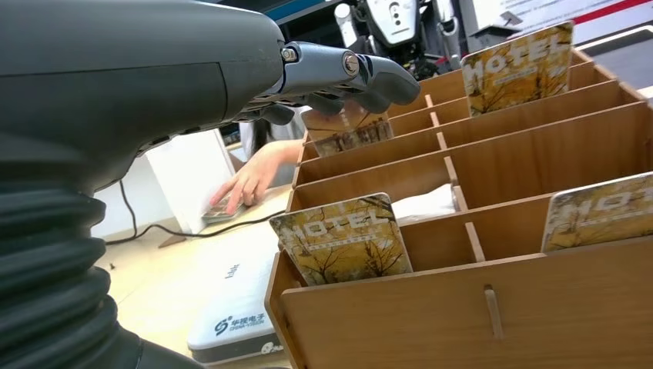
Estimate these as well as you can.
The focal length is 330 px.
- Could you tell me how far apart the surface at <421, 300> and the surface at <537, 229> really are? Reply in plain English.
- The distance is about 6.0cm.
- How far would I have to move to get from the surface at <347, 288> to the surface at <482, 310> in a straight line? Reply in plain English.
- I get 5.5cm.
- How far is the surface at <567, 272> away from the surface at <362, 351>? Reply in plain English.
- 9.1cm or so.
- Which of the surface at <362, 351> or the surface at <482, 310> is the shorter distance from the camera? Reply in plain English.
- The closer one is the surface at <482, 310>.
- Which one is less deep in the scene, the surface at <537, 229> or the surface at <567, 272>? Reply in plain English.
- The surface at <567, 272>, it seems.
